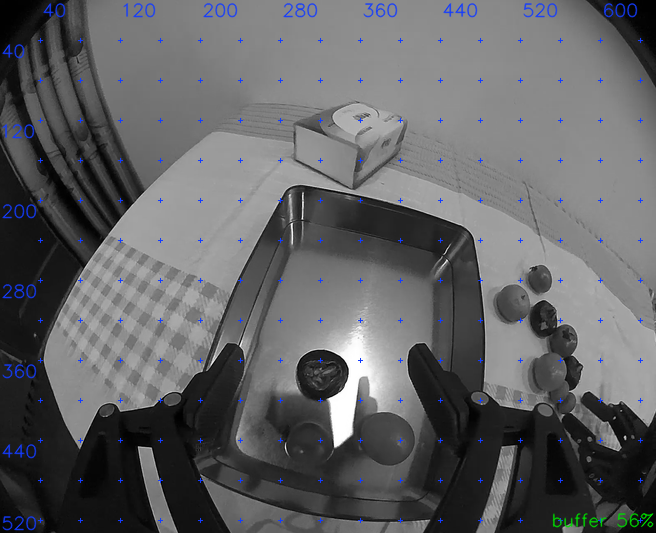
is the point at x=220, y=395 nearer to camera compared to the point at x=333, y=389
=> Yes.
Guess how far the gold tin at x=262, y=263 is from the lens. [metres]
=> 0.199 meters.
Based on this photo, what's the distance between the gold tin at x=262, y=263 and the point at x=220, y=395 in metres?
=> 0.129 meters.
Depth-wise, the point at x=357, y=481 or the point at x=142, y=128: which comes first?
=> The point at x=357, y=481.
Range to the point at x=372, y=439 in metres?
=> 0.133 meters.
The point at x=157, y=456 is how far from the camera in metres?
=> 0.042 meters.
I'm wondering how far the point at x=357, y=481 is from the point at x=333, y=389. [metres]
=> 0.077 meters.
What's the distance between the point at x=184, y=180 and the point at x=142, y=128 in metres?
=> 0.610 meters.
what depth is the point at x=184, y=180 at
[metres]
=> 0.295 meters.
